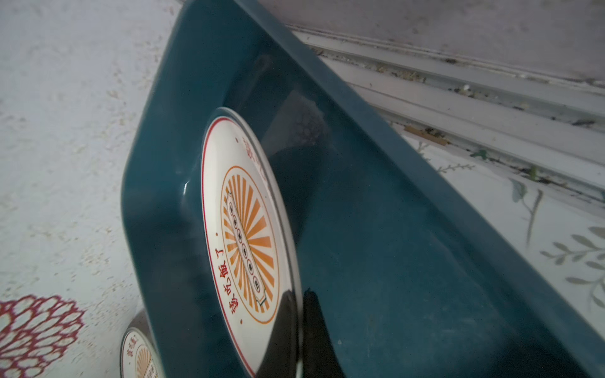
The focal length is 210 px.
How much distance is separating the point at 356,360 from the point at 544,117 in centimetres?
20.1

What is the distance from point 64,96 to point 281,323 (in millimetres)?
293

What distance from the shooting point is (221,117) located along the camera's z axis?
5.93 inches

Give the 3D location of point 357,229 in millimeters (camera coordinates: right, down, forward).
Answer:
(41, 31, 153)

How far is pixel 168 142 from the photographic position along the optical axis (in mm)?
220

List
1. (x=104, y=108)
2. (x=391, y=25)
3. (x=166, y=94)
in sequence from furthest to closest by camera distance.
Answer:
(x=104, y=108) > (x=166, y=94) > (x=391, y=25)

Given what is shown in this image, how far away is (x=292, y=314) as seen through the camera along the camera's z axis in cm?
7.7

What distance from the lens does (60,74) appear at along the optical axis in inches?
7.90

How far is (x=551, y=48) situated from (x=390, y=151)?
12.8 cm

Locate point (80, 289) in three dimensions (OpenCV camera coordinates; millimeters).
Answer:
(-316, 141, 303)

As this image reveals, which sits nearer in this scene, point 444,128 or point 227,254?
point 444,128

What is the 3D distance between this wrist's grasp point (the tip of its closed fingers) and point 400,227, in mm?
81

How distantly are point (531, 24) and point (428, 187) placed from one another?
11.8 centimetres

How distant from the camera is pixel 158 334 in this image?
186 millimetres

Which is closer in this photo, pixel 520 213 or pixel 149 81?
pixel 520 213

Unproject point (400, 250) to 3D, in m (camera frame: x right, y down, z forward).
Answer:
(0.065, 0.041, 0.137)

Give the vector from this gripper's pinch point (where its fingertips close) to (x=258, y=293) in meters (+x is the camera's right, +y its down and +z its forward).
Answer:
(-0.030, 0.025, 0.060)

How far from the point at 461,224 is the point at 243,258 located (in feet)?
0.480

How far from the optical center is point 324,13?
193 millimetres

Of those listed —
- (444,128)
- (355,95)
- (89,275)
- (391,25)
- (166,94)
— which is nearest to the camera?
(355,95)

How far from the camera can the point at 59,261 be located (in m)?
0.269

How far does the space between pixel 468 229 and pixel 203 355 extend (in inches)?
9.05

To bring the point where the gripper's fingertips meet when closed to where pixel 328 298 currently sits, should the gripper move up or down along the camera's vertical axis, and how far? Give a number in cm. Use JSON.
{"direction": "down", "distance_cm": 3.5}

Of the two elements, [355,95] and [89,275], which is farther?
[89,275]

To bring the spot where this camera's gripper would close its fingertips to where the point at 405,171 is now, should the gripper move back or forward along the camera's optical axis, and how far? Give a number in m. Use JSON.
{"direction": "back", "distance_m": 0.021}

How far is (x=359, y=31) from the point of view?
7.58 inches

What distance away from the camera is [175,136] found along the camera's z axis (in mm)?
220
